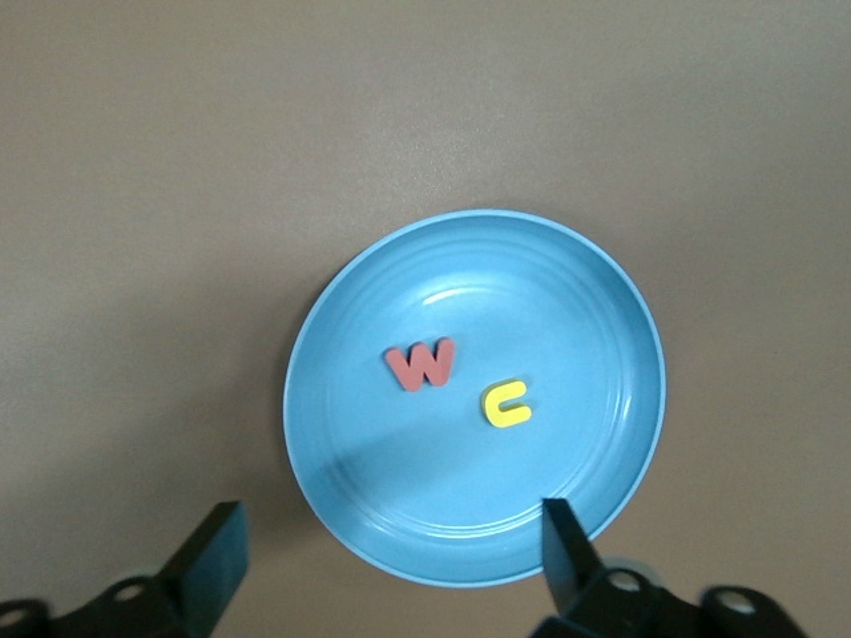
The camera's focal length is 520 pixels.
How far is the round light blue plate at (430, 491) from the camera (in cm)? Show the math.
Actual size: about 19.5 cm
Edges: (308, 501), (637, 293)
Size in pixels = sqrt((637 - 308)^2 + (501 - 293)^2) = 389 px
Depth = focal length * actual size / size in pixels = 520 * 19.5 / 389 = 26.1 cm
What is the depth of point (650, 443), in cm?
27.3
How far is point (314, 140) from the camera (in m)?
0.251
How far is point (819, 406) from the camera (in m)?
0.316
